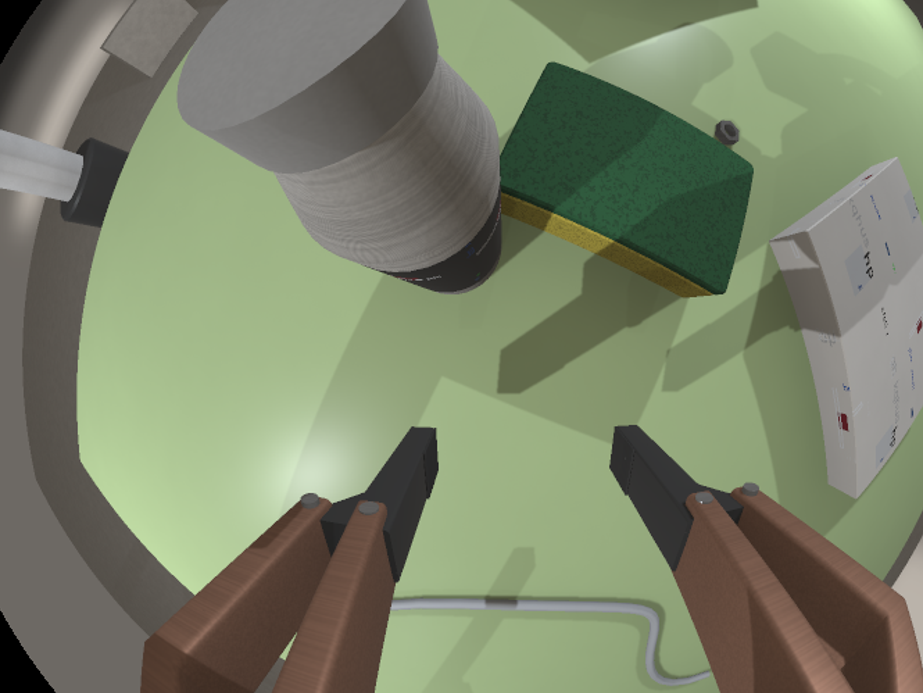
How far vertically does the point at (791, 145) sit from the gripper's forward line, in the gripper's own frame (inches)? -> Up 6.3 in
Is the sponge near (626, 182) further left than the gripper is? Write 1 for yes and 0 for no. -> 0
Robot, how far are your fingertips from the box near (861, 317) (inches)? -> About 7.8 in
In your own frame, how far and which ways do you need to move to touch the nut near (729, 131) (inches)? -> Right 4.7 in / up 6.0 in / forward 1.8 in
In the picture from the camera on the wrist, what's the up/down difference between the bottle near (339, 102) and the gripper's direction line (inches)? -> Up 3.0 in
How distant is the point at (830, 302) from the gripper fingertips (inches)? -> About 6.6 in
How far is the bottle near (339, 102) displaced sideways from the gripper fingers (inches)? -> Left 1.0 in
